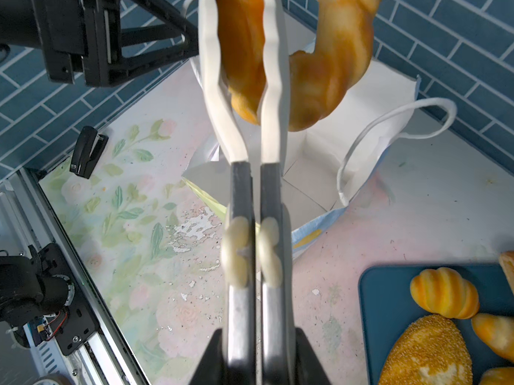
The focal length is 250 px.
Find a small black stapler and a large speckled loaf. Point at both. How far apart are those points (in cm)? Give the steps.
Small black stapler: at (88, 152), depth ≈ 54.9 cm
Large speckled loaf: at (422, 362), depth ≈ 34.6 cm
Offset across the image ≈ 67.0 cm
Depth offset = 54.9 - 34.6 = 20.3 cm
Distance = sqrt(offset across the image^2 + depth offset^2) = sqrt(67.0^2 + 20.3^2) = 70.0 cm
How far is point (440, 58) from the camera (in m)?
0.445
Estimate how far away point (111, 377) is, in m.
0.435
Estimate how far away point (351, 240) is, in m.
0.459
